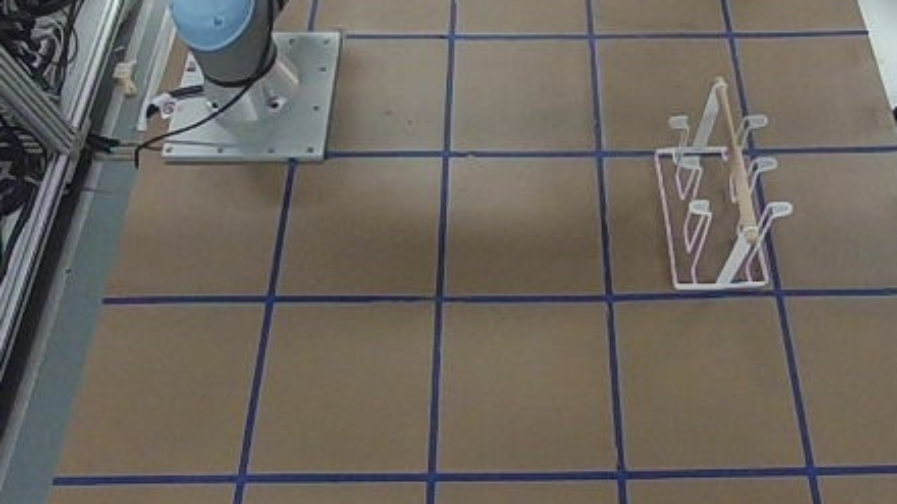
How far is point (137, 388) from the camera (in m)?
1.00
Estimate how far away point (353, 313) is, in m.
1.05
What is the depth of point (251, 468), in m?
0.95
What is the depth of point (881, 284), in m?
1.06
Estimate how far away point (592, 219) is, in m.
1.12
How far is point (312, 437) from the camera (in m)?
0.97
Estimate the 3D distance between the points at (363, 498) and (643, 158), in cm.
62.8
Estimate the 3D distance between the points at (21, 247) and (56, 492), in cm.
112.1
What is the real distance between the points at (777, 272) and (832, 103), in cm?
33.0
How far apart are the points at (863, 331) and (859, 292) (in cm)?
5.6
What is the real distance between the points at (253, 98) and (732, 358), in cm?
79.7
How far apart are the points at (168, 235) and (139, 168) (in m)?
0.14
